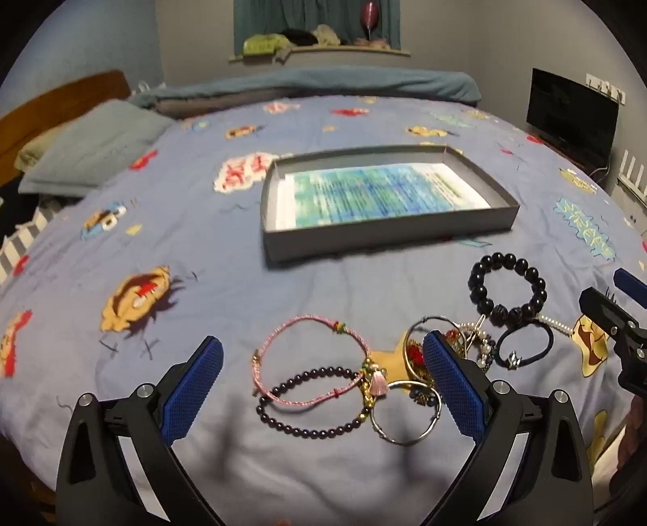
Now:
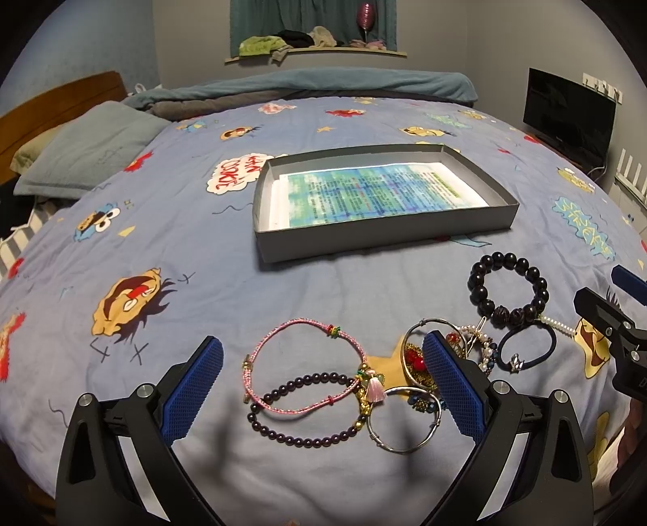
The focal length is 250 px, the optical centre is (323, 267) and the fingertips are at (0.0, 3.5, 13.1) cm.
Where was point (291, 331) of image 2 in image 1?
[298, 327]
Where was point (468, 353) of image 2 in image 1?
[467, 350]
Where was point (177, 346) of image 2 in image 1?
[187, 341]
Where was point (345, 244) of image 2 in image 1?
[350, 244]
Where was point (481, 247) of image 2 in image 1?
[482, 247]
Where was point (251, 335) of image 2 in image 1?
[260, 330]
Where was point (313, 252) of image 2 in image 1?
[319, 251]
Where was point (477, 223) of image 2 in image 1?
[479, 224]
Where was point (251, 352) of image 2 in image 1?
[260, 347]
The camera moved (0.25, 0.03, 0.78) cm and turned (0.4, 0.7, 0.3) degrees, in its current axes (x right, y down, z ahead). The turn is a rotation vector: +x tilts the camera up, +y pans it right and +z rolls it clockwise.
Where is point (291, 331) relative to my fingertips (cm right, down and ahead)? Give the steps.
In image 1: (298, 327)
Lens distortion: small
Corrected for the turn = (298, 327) rotated by (-0.4, -0.7, -0.3) degrees = (295, 329)
Disparity in x = 295 - 291 = 4 px, too small to triangulate
Depth by eye ≈ 17.6 cm
Right of the camera ≈ -2.4 cm
Down from the camera ≈ 4.6 cm
Offset = (right, down, depth) - fingertips = (-2.4, 4.6, 17.6) - (0.0, 3.5, 13.1) = (-2.4, 1.1, 4.5) cm
Would closing now pinch that exact spot? no
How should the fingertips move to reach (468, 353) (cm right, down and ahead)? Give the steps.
In image 1: (467, 350)
Lens distortion: too large to triangulate
Depth by eye ≈ 14.5 cm
Right of the camera ≈ 10.0 cm
Down from the camera ≈ 6.0 cm
Offset = (right, down, depth) - fingertips = (10.0, 6.0, 14.5) - (0.0, 3.5, 13.1) = (10.0, 2.5, 1.4) cm
Would closing now pinch that exact spot? no
